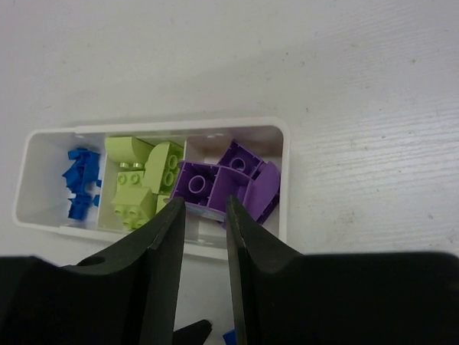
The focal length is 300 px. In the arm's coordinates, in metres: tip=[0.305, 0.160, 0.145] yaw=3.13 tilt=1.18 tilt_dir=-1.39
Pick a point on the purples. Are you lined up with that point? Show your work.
Purples: pixel (236, 176)
Spot straight below the gripper: (267, 219)
Gap right in the picture ~ -0.005 m
Gap up in the picture ~ 0.025 m
Picture right, in the arm's axes = (cos(yaw), sin(yaw)) = (cos(3.13), sin(3.13)) = (-1.000, 0.012)
Picture up, in the arm's axes = (-sin(yaw), cos(yaw)) = (-0.012, -1.000)
Move = gap right * picture right + gap up * picture up = -0.005 * (-1.000, 0.012) + 0.025 * (-0.012, -1.000) = (0.005, -0.025) m
Goal = tip + move = (0.305, 0.160) + (0.005, -0.025) = (0.310, 0.135) m
Distance to move = sqrt(0.005**2 + (-0.025)**2) = 0.025 m
Lined up (within 0.02 m)? 0.025 >= 0.02, so no
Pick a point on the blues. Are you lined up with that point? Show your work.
Blues: pixel (81, 179)
Spot straight below the gripper: (267, 219)
Gap right in the picture ~ -0.196 m
Gap up in the picture ~ 0.049 m
Picture right, in the arm's axes = (cos(yaw), sin(yaw)) = (cos(3.13), sin(3.13)) = (-1.000, 0.012)
Picture up, in the arm's axes = (-sin(yaw), cos(yaw)) = (-0.012, -1.000)
Move = gap right * picture right + gap up * picture up = -0.196 * (-1.000, 0.012) + 0.049 * (-0.012, -1.000) = (0.195, -0.051) m
Goal = tip + move = (0.305, 0.160) + (0.195, -0.051) = (0.500, 0.109) m
Distance to move = sqrt(0.195**2 + (-0.051)**2) = 0.202 m
Lined up (within 0.02 m)? 0.202 >= 0.02, so no
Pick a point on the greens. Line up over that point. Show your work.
Greens: pixel (141, 180)
Spot straight below the gripper: (267, 219)
Gap right in the picture ~ -0.113 m
Gap up in the picture ~ 0.039 m
Picture right, in the arm's axes = (cos(yaw), sin(yaw)) = (cos(3.13), sin(3.13)) = (-1.000, 0.012)
Picture up, in the arm's axes = (-sin(yaw), cos(yaw)) = (-0.012, -1.000)
Move = gap right * picture right + gap up * picture up = -0.113 * (-1.000, 0.012) + 0.039 * (-0.012, -1.000) = (0.113, -0.040) m
Goal = tip + move = (0.305, 0.160) + (0.113, -0.040) = (0.418, 0.120) m
Distance to move = sqrt(0.113**2 + (-0.040)**2) = 0.120 m
Lined up before the move (within 0.02 m)? 0.120 >= 0.02, so no
